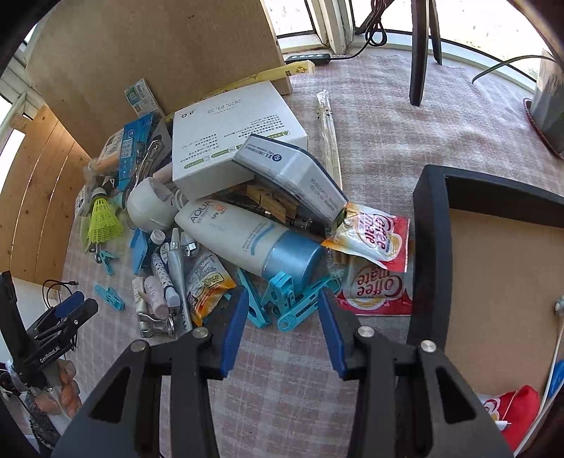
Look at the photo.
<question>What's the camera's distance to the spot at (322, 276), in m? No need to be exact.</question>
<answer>Estimated at 0.16 m.</answer>
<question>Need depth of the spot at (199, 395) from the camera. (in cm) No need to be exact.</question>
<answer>I'd say 5 cm.</answer>
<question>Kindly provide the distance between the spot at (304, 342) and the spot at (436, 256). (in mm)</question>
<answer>~114 mm</answer>
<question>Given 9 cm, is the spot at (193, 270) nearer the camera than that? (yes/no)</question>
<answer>no</answer>
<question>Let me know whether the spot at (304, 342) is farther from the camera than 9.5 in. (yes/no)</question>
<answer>no</answer>
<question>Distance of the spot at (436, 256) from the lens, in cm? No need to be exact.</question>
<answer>10 cm, roughly.</answer>
